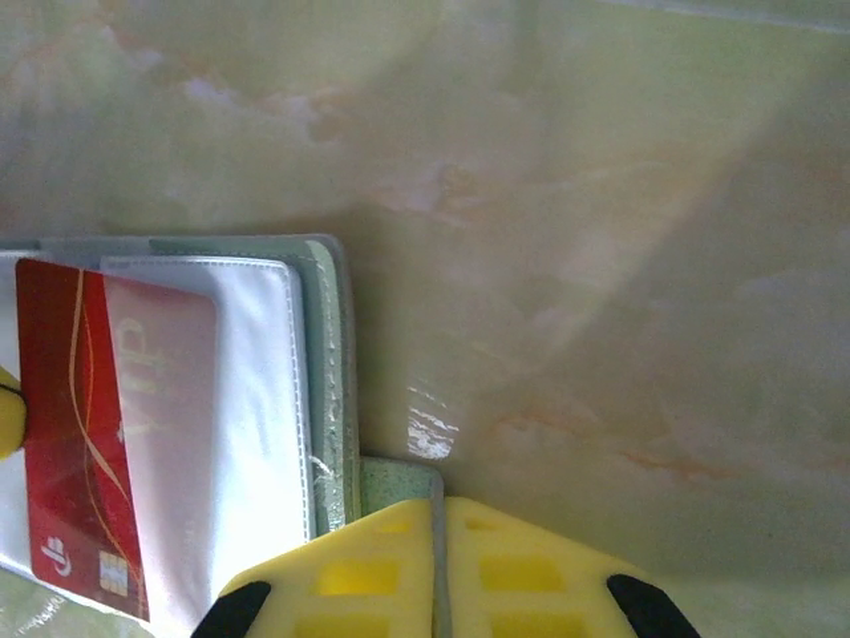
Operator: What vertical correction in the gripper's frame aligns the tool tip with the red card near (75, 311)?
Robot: Shift 2.6 cm up.
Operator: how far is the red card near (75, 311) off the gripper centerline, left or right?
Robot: Roughly 8.0 cm left.
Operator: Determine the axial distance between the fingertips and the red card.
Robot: Roughly 3.5 cm ahead of the tips.
